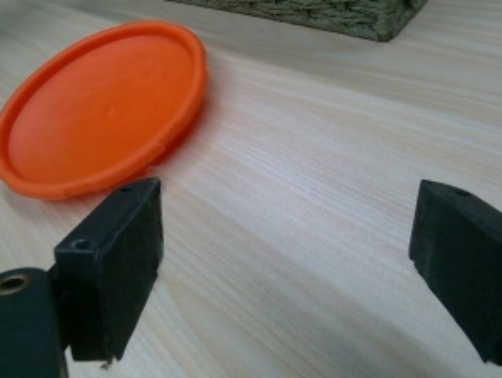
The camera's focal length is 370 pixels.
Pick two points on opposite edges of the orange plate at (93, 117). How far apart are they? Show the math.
Real size: about 14.2 cm
Opposite edges: (4, 179), (198, 43)
Size in pixels = sqrt((198 - 4)^2 + (179 - 43)^2) = 237 px
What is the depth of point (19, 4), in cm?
48.0
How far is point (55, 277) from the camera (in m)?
0.065
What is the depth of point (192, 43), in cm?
24.4
